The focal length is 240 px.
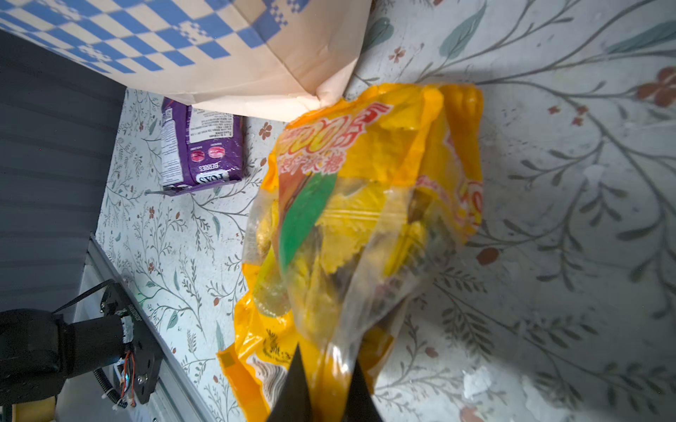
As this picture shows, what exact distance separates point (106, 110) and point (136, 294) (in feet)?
1.270

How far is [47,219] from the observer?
1.567 ft

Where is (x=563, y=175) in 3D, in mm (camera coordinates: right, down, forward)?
(113, -13, 112)

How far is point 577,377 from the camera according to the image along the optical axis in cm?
10.4

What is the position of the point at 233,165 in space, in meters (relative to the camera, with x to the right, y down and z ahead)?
(-0.089, -0.037, 0.231)

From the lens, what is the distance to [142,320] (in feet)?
1.128

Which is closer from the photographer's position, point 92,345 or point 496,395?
point 496,395

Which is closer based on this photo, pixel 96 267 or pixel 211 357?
pixel 211 357

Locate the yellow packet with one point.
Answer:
(351, 219)

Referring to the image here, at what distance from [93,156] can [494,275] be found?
2.323 ft

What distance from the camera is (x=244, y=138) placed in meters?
0.251

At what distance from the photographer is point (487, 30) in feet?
0.444

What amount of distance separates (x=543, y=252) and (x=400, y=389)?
107 mm

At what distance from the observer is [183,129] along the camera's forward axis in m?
0.248

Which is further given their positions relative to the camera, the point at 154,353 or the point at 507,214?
the point at 154,353

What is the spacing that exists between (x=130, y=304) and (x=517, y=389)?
0.474m

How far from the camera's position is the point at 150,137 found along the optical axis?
15.41 inches

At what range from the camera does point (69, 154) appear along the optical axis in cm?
47.7
